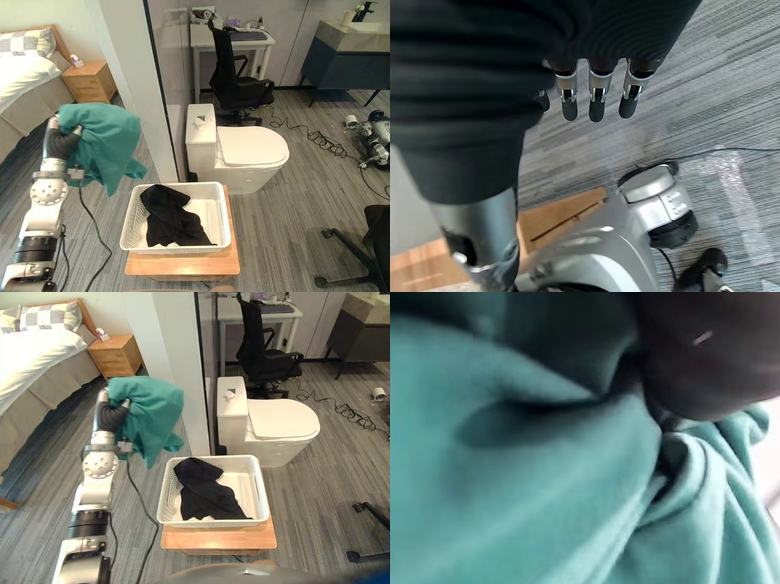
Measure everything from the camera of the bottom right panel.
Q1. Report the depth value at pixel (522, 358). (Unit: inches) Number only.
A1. 2.8

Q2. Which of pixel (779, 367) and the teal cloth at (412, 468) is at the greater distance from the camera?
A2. pixel (779, 367)

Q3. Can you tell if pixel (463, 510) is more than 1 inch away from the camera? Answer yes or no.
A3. yes

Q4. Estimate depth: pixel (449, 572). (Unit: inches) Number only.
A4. 2.4

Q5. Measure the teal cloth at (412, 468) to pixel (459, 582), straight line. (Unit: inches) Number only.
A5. 0.9

